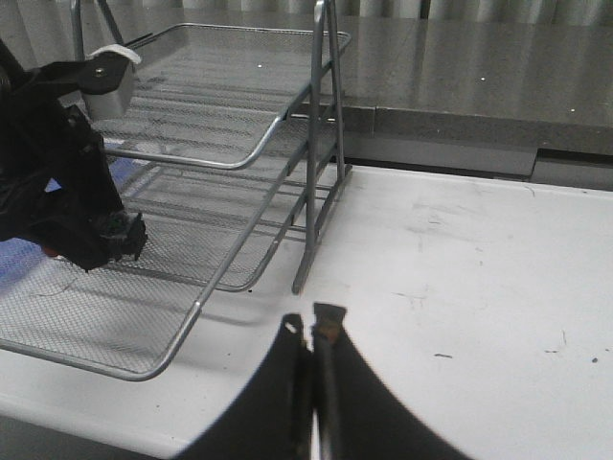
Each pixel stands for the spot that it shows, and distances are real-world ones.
What is the direct line distance between the spot at pixel (x=220, y=390) and the spot at pixel (x=403, y=323)?
17.9 cm
What is the direct line distance between the spot at pixel (x=512, y=125) and the spot at pixel (x=394, y=154)?
16.2 cm
What is the direct line distance between the spot at pixel (x=70, y=222) and the spot at pixel (x=103, y=333)?
16.6 cm
Compare the depth of the spot at pixel (x=403, y=323) and the spot at pixel (x=512, y=125); which is closer to the camera?
The spot at pixel (x=403, y=323)
If I'm looking through this camera, how far away is the spot at pixel (x=103, y=333)?
44.7 cm
If I'm looking through this camera, how far away is the spot at pixel (x=152, y=439)?
36.0 cm
